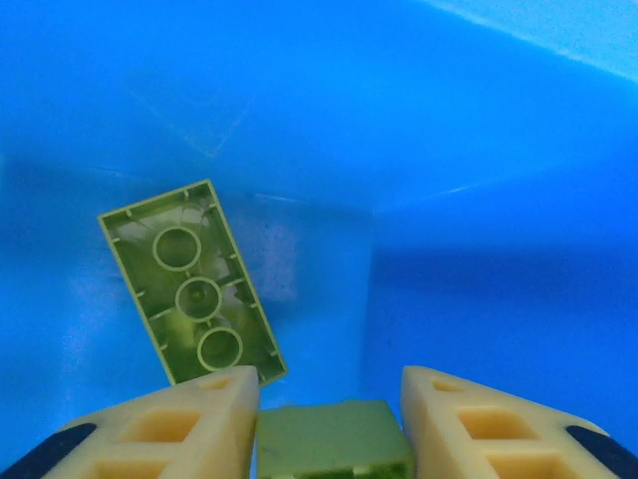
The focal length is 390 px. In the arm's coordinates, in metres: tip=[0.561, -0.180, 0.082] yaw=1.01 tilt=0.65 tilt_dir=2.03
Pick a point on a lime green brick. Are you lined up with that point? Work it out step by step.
Lime green brick: at (334, 437)
Spot straight below the gripper: (329, 387)
Error right in the image: about -0.006 m
Error up in the image: about -0.005 m
Image right, in the arm's axes = (cos(yaw), sin(yaw)) = (cos(1.01), sin(1.01)) = (0.532, 0.847)
Image up, in the arm's axes = (-sin(yaw), cos(yaw)) = (-0.847, 0.532)
Move = error right * image right + error up * image up = -0.006 * (0.532, 0.847) + (-0.005) * (-0.847, 0.532) = (0.001, -0.008) m
Goal = tip + move = (0.561, -0.180) + (0.001, -0.008) = (0.562, -0.188) m
Distance to move = sqrt(0.001^2 + (-0.008)^2) = 0.008 m
Lined up (within 0.02 m)? 0.008 < 0.02, so yes
